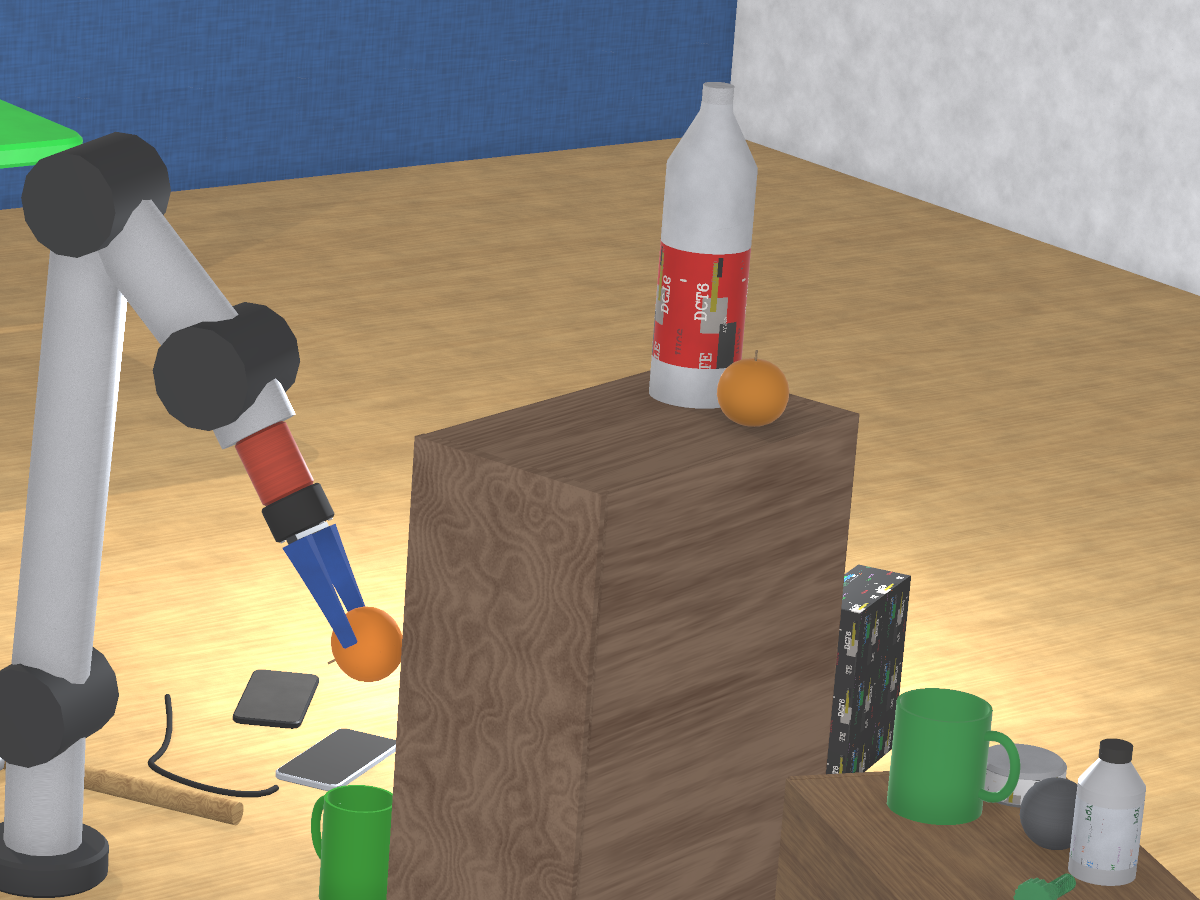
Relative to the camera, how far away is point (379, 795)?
417.2cm

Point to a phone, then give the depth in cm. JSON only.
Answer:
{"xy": [337, 759], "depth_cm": 450.7}

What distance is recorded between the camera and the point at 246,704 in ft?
15.241

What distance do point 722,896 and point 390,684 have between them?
805mm

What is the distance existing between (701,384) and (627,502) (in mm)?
283

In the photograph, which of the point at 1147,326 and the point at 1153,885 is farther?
the point at 1147,326

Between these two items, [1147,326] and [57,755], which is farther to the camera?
[1147,326]

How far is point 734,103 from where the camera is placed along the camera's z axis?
7601 mm

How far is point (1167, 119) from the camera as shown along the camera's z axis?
6.739 metres

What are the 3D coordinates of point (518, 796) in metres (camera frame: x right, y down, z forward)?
(-0.076, 0.324, 3.882)

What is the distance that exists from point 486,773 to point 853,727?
0.743m

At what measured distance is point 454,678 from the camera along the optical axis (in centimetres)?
390.5

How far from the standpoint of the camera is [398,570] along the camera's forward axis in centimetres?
514.6

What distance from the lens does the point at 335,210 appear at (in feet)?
22.520

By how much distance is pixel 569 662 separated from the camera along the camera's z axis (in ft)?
12.501

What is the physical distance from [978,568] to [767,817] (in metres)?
1.282

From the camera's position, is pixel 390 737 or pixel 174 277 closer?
pixel 174 277

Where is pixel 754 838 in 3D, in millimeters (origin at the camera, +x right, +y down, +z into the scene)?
(152, 382, 4083)
